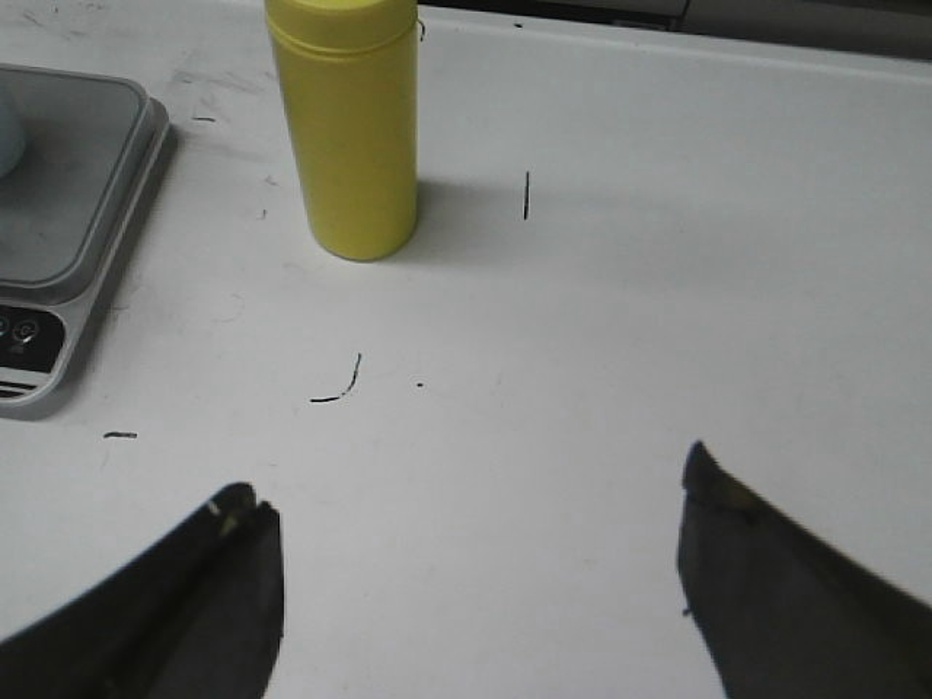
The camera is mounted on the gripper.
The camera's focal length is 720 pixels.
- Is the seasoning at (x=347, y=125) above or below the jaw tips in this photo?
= above
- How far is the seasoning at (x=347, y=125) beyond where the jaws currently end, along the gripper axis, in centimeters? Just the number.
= 22.9
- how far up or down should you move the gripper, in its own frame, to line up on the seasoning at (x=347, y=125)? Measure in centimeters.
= 4.5 up
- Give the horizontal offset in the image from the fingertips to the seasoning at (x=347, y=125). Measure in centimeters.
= 5.5 left
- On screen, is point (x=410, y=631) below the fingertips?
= yes
